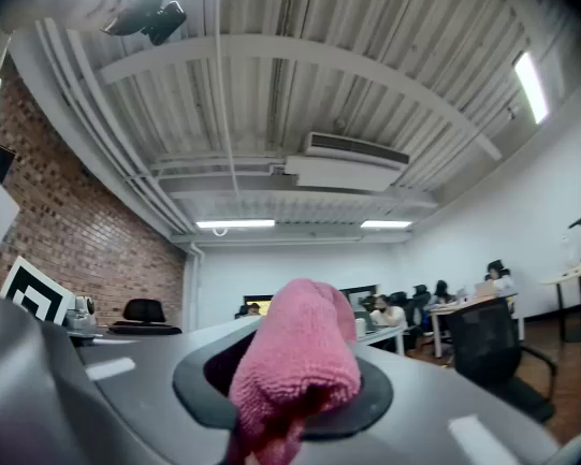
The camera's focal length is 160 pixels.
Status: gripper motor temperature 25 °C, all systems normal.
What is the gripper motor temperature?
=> 25 °C
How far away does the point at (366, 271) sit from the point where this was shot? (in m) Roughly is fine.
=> Roughly 3.7 meters from the viewpoint.
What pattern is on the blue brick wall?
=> The brick wall is reddish-brown, not blue.
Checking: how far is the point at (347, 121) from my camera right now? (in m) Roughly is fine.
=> 1.5 meters or so.
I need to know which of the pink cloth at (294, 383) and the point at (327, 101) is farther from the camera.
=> My answer is the point at (327, 101).
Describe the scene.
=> This is a wide-angle view of an office-like room with a white corrugated ceiling, a brick wall on the left and white walls elsewhere. A bunched pink cloth is up close in the middle, above a grey surface. Several people sit at desks in the background, with office chairs around the room.
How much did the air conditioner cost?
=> I can't tell its price from a photo.
